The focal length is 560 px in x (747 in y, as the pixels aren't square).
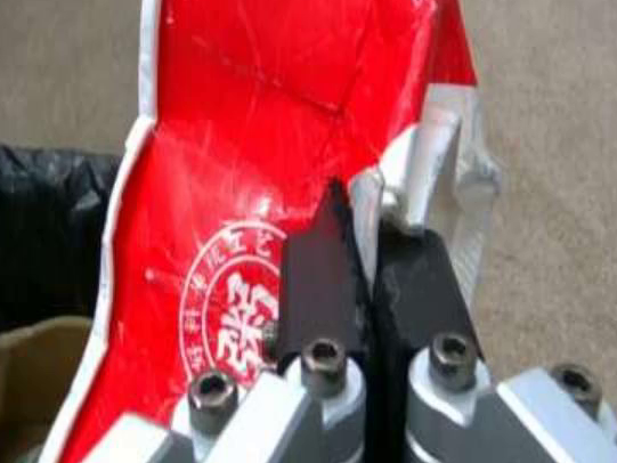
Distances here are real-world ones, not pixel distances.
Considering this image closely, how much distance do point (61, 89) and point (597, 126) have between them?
0.754 meters

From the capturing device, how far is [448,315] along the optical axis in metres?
0.097

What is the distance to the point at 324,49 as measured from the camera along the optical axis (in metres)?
0.126

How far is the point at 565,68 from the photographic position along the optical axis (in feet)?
2.819

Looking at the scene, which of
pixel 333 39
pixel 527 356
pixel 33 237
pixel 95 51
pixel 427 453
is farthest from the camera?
pixel 95 51

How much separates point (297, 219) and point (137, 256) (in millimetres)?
42

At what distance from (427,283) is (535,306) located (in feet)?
1.885

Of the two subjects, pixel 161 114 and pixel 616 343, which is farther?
pixel 616 343

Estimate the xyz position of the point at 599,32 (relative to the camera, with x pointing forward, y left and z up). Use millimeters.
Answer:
(918, -484, 249)

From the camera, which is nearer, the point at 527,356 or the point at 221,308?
the point at 221,308

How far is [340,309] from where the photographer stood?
96 millimetres

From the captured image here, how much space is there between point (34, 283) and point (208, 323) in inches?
3.49

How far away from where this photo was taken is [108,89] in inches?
29.86

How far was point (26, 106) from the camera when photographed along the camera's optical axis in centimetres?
72.8

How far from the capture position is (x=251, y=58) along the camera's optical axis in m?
0.133

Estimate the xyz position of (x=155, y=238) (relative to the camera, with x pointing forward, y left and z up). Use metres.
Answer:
(0.137, 0.038, -0.001)

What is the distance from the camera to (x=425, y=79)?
0.112 metres
